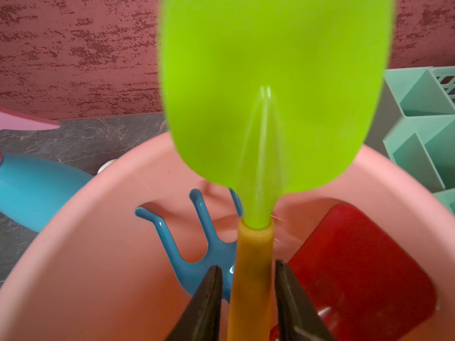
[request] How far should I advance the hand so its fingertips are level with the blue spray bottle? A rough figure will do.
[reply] 4 in
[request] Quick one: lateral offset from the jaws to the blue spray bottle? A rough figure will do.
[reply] Left 9 in
